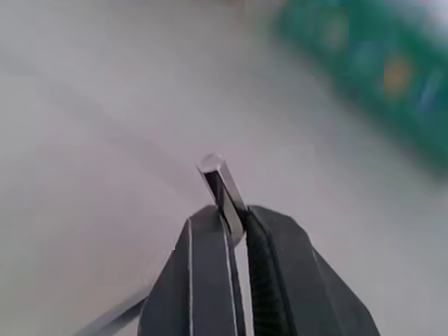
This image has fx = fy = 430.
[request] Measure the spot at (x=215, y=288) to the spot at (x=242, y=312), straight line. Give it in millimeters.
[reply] Approx. 6mm
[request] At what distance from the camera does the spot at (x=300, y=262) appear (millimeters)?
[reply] Approx. 72mm
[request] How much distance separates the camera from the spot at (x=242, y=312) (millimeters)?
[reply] Approx. 64mm
